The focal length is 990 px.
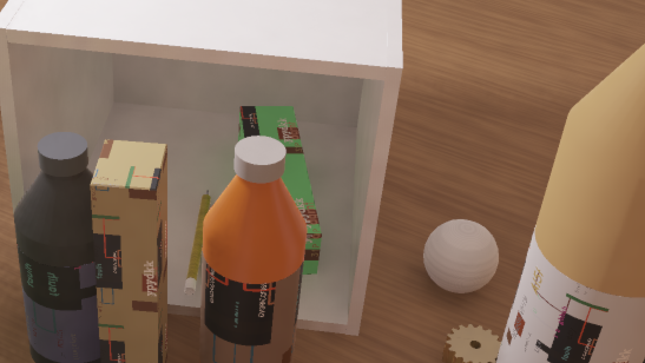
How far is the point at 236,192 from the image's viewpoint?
58.5 cm

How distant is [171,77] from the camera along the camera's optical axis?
91.9cm

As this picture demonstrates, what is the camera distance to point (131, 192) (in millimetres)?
538

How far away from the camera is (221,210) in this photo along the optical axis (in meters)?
0.593

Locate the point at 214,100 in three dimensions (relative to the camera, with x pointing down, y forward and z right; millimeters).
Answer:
(-76, 932, -102)

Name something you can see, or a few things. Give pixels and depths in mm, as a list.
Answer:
- ball (461, 256): 743 mm
- bottle (59, 259): 605 mm

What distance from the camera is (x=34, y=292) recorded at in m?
0.629

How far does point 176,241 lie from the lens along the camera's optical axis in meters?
0.782

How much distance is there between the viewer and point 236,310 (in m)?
0.612

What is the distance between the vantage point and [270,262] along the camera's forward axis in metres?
0.590

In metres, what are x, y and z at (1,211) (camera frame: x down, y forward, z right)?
(0.025, 0.805, -0.265)
